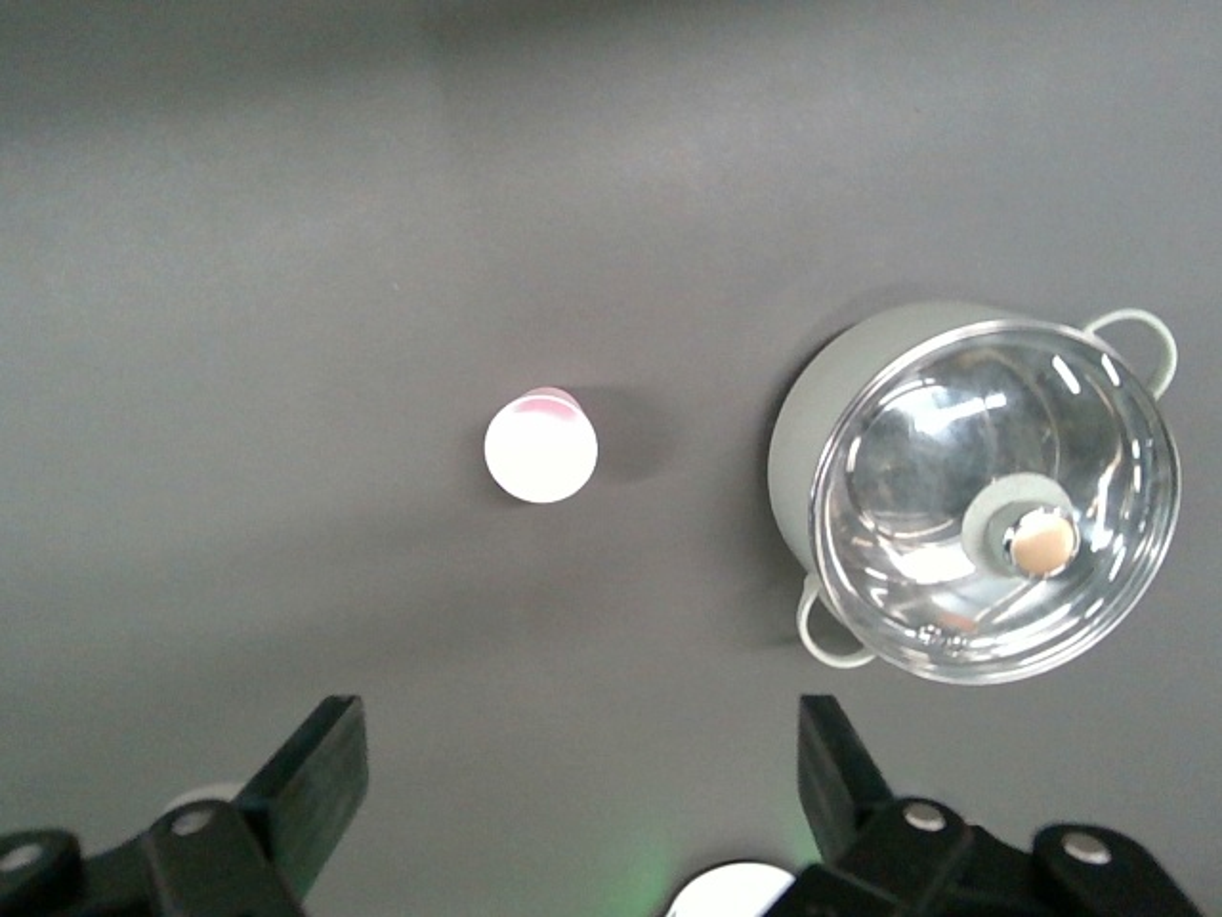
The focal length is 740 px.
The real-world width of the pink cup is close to 76 mm.
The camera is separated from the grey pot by 495 mm.
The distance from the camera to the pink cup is 502 mm.
